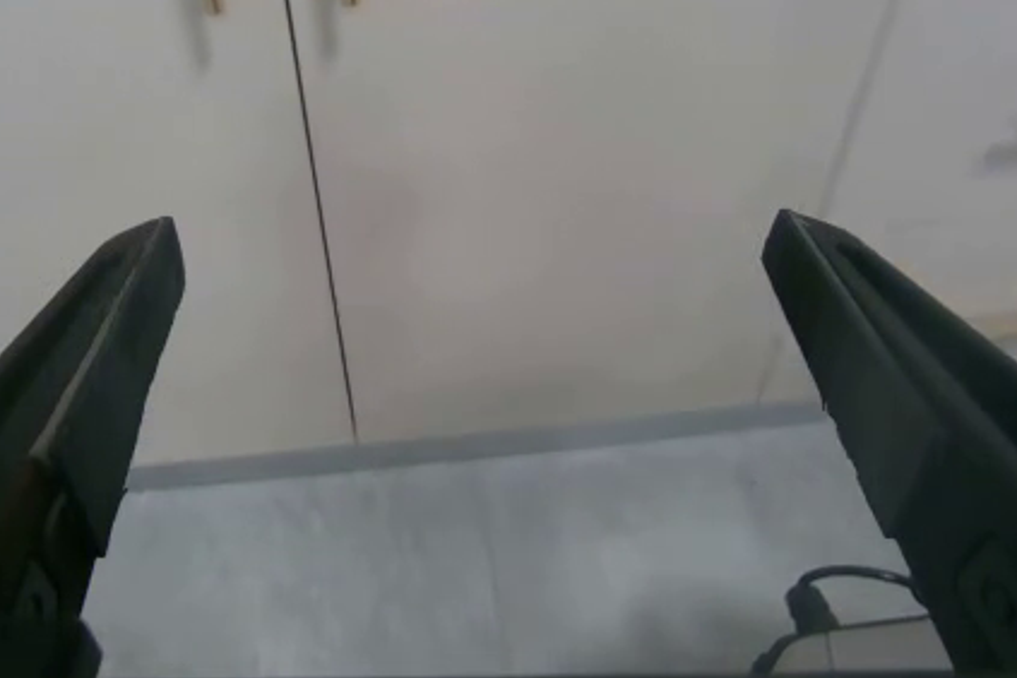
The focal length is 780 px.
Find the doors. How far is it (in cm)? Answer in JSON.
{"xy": [590, 121], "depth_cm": 57.7}
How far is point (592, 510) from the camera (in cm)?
85.6
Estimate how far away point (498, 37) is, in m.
0.528
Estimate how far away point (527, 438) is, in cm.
91.2
